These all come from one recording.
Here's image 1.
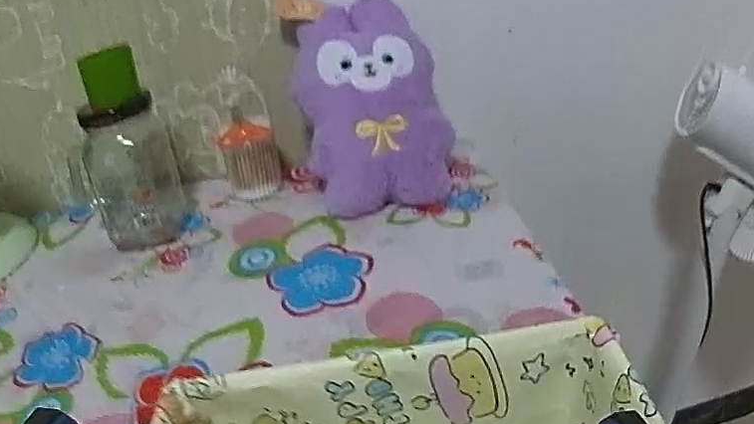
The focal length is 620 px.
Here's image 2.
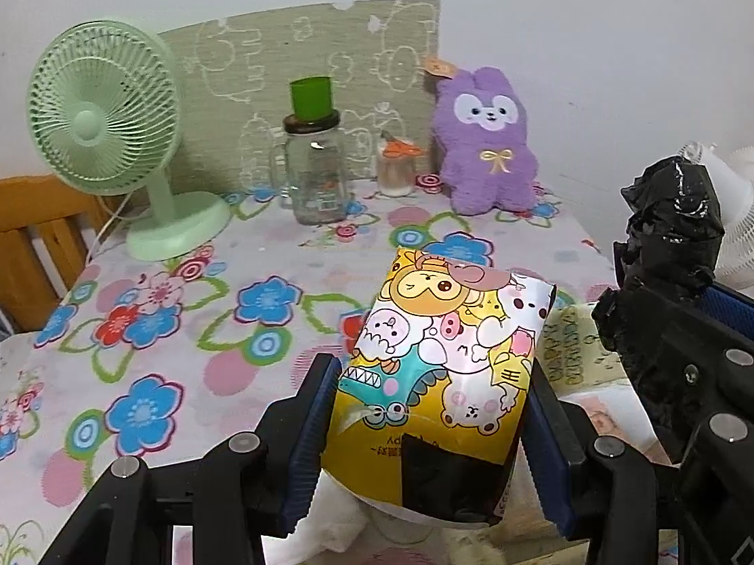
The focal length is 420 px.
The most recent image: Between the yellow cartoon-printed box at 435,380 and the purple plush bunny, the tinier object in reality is the yellow cartoon-printed box.
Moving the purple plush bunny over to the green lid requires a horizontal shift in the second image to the left.
